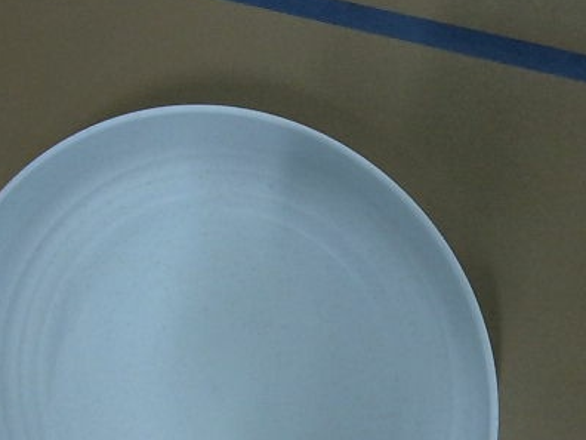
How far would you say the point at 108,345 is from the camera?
0.292m

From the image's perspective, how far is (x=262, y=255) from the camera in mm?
277

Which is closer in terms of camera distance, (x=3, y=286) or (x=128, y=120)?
(x=128, y=120)

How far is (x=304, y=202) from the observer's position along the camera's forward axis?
26.7cm

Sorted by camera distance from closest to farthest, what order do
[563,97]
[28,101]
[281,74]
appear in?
[563,97] → [281,74] → [28,101]

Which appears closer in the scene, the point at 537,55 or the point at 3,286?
the point at 537,55

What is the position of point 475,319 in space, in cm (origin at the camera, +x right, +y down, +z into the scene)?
(6.5, 3.5, 23.7)

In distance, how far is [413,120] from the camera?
0.885 feet

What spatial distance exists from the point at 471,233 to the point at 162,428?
0.498 feet

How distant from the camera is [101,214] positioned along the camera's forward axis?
11.13 inches

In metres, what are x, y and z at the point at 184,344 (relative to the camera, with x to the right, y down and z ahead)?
(-0.045, 0.052, 0.287)

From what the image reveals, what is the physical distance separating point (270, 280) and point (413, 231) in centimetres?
6.5

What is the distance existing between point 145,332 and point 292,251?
0.071 metres

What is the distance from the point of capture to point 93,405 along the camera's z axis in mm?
293

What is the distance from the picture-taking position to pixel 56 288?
0.949ft

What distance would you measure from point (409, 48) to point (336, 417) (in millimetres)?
150

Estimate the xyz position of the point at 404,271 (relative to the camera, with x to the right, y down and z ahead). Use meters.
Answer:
(0.042, 0.020, 0.256)

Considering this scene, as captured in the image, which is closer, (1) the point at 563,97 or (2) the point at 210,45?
(1) the point at 563,97

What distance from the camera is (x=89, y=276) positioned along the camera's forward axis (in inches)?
11.36

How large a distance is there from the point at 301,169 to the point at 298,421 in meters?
0.103

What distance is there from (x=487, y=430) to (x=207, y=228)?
13.3cm

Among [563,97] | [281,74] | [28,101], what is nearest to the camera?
[563,97]

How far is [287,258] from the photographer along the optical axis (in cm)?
27.5
